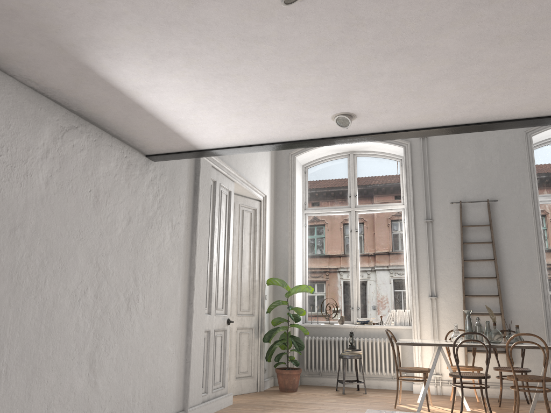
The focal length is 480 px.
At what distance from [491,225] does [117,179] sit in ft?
17.8

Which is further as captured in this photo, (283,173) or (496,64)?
(283,173)

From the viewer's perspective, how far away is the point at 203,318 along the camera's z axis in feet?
17.2

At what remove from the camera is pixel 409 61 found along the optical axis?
267cm

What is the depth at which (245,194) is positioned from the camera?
7087 mm

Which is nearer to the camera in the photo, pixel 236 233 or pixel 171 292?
pixel 171 292

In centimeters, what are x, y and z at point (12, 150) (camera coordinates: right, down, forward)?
(-159, -36, 289)

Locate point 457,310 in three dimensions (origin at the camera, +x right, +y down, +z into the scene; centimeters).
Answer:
(264, 145, 694)

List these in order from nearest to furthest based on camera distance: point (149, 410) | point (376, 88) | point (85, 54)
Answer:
point (85, 54)
point (376, 88)
point (149, 410)

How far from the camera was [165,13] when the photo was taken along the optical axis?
2.28 meters

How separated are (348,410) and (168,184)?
3.34 meters

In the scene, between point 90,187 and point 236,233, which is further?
point 236,233

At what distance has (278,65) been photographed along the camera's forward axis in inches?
108

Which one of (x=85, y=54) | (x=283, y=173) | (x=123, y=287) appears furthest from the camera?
(x=283, y=173)

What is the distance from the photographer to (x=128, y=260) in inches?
157

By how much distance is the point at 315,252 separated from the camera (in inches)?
325

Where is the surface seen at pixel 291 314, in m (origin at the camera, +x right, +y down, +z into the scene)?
(0.25, 1.55, 7.14)

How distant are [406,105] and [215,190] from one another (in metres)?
3.09

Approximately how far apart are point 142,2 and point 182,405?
383 centimetres

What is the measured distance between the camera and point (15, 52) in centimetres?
264

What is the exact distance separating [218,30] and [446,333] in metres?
5.94

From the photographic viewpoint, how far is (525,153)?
7106 millimetres

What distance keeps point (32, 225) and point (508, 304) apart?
20.5ft
